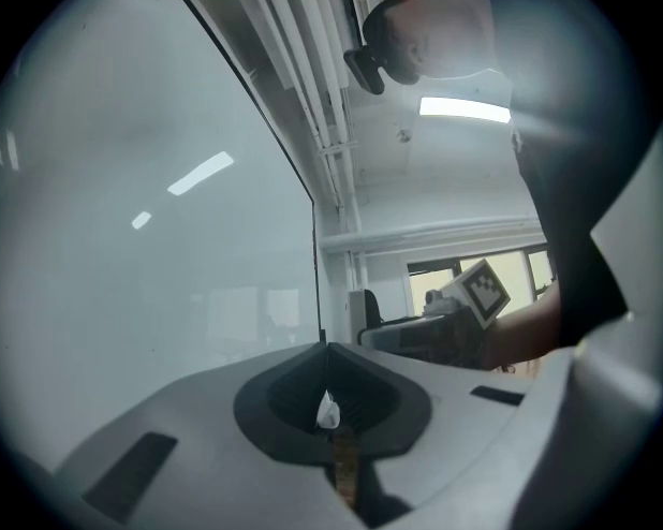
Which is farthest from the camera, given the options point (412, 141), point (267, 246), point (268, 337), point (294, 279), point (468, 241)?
point (468, 241)

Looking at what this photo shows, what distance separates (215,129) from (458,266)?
3.297m

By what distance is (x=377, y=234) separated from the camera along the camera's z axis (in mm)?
1959

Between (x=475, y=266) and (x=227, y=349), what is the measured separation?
0.339 m

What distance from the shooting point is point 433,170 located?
2.429 meters

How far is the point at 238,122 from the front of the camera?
0.240 metres

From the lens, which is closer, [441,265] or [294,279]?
[294,279]

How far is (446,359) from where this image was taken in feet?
0.499

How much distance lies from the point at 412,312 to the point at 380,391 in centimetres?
254.8

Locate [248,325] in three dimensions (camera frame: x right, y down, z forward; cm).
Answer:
(-13.8, 10.1, 24.2)

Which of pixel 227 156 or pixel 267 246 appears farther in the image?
pixel 267 246

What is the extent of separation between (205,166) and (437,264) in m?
2.978

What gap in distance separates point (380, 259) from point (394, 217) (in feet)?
2.273

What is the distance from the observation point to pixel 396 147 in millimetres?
2079

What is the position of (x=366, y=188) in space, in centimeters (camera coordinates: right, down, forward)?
(60.0, -131.4, 258.8)

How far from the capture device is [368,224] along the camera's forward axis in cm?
239.8

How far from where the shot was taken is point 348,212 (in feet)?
7.993

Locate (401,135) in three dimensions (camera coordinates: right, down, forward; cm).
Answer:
(84.8, -154.4, 154.5)

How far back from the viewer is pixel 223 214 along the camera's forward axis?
0.217 metres

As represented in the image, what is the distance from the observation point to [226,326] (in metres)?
0.197

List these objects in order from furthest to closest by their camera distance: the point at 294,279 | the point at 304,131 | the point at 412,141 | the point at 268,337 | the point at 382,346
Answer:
the point at 412,141 → the point at 304,131 → the point at 294,279 → the point at 268,337 → the point at 382,346

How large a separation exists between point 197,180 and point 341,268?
2.342 metres

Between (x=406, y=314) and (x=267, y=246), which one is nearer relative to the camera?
(x=267, y=246)
